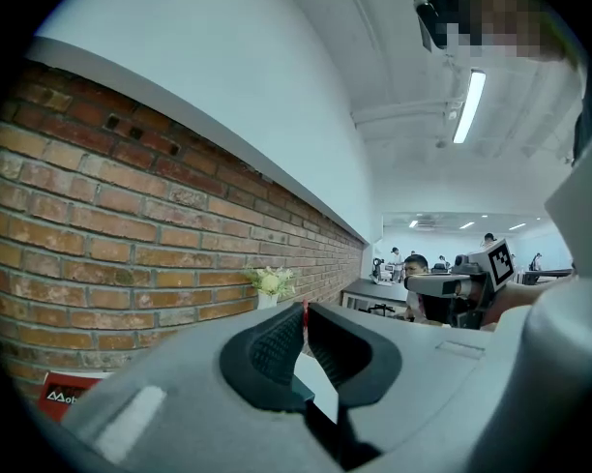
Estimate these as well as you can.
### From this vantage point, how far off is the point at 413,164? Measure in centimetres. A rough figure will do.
236 centimetres

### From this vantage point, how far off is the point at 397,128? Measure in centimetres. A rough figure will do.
167 centimetres

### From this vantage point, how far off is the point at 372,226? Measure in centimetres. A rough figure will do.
275 centimetres

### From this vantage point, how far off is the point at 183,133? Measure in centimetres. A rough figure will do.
32 centimetres

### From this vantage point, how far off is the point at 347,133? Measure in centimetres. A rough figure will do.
123 centimetres

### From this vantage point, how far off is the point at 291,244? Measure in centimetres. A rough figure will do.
80 centimetres

